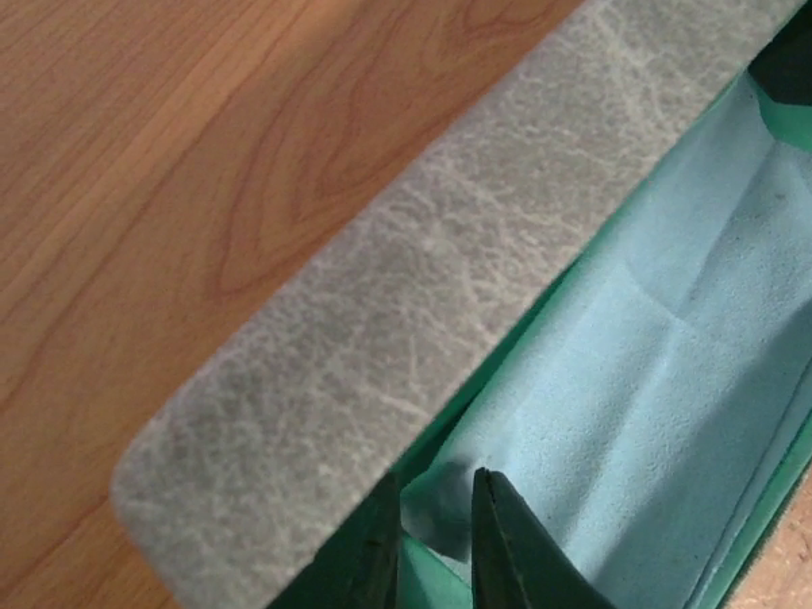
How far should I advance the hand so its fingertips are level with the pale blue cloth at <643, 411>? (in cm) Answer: Approximately 2.8 cm.
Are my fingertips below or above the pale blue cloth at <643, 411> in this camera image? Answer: Below.
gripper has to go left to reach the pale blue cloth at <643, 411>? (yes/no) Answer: No
